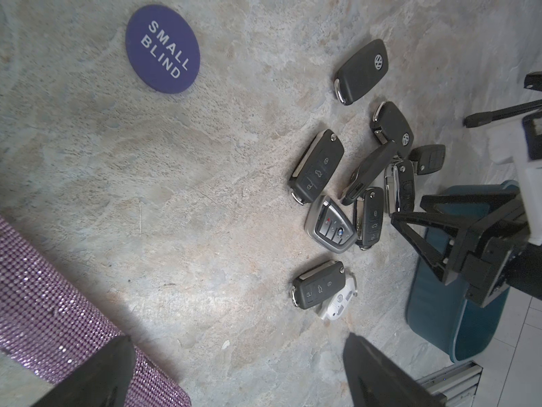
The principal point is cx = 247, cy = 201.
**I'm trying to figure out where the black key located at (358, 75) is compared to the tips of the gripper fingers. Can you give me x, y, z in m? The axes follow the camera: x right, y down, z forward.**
(0.109, -0.169, 0.116)

